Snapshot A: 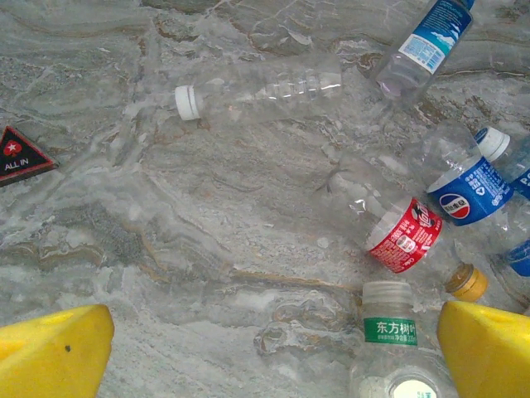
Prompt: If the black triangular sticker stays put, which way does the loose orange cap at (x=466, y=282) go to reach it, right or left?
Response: left

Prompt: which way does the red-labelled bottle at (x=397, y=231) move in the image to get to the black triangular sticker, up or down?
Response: up

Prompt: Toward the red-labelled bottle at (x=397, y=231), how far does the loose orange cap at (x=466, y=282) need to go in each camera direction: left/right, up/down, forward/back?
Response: 6.1 cm left, 4.3 cm up, 1.1 cm back

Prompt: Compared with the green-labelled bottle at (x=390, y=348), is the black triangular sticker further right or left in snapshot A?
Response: left

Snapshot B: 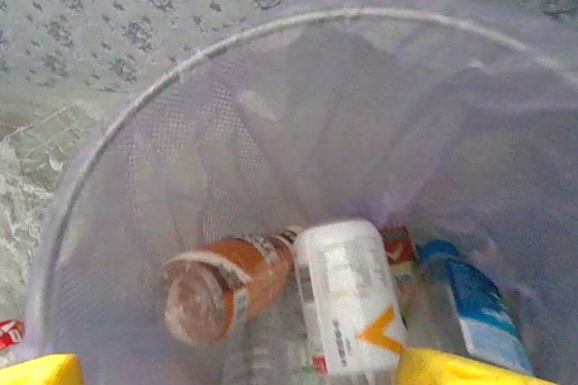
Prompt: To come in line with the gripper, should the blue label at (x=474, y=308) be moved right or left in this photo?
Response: left

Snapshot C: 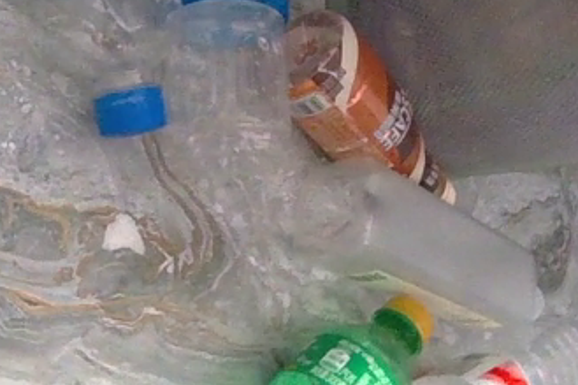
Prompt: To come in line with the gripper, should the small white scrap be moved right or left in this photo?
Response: right

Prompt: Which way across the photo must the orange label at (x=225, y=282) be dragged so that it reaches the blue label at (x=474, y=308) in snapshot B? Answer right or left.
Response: right

